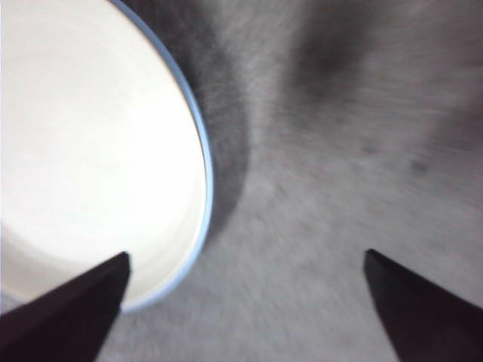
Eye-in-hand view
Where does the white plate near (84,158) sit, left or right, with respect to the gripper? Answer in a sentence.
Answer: Relative to my fingers, the white plate near (84,158) is on my left.
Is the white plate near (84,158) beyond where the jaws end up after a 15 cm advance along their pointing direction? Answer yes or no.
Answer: no
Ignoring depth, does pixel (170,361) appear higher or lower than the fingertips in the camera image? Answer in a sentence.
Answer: Pixel (170,361) is lower in the camera image.
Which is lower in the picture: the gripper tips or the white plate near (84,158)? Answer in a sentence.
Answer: In the picture, the gripper tips appear lower than the white plate near (84,158).
